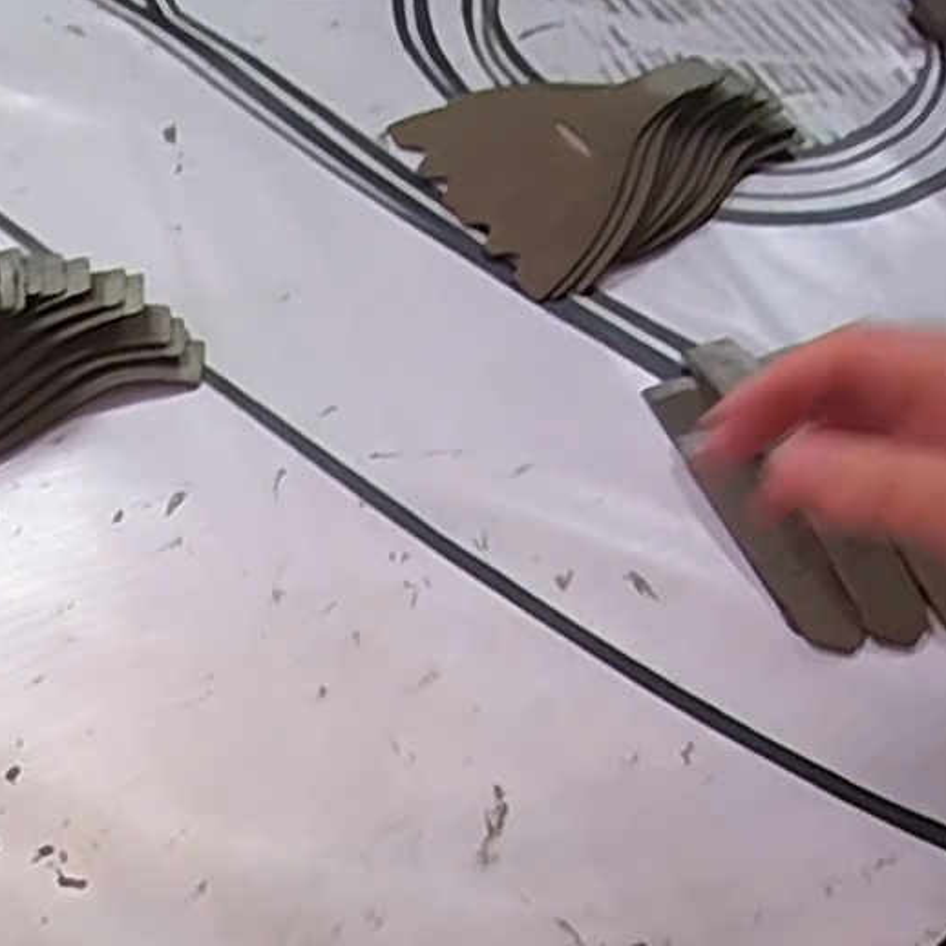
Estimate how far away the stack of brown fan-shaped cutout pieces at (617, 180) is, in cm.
56.8
